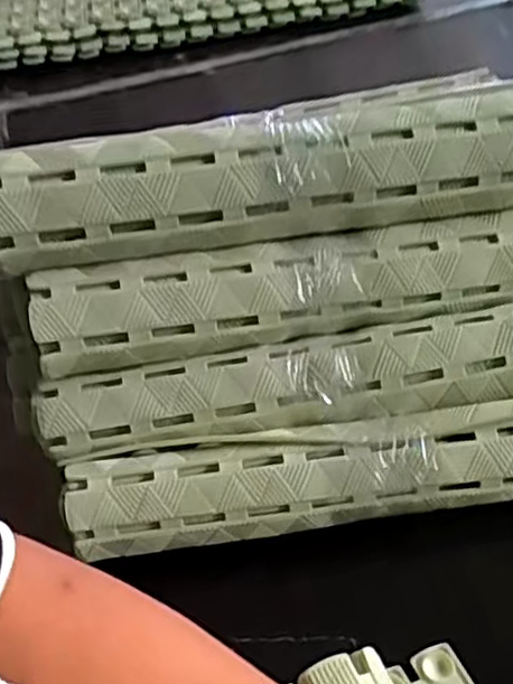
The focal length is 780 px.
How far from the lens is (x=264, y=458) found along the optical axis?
1.715 feet

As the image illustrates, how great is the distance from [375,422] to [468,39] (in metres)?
0.72

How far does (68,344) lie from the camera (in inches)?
20.74

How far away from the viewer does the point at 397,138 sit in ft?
1.77

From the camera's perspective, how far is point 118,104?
3.421ft

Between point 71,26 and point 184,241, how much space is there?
0.65 meters

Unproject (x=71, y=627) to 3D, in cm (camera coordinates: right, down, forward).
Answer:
(-8.0, 12.2, 32.0)

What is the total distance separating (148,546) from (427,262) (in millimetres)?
275

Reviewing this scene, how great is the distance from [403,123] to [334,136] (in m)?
0.05

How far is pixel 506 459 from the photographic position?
52.2cm

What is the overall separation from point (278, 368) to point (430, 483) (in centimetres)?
13.1

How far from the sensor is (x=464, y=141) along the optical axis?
0.55 meters

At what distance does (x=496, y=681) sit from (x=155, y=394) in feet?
1.05

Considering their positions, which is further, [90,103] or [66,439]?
[90,103]

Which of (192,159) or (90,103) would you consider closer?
(192,159)

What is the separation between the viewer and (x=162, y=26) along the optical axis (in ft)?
3.49

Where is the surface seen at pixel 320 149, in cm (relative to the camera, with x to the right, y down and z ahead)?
(4.2, -12.0, 53.8)

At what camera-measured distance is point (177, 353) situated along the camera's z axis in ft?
1.79

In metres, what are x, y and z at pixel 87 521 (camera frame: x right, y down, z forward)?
(-0.113, 0.120, 0.512)

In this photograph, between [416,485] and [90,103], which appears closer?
[416,485]

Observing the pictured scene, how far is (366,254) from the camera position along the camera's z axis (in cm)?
55.7
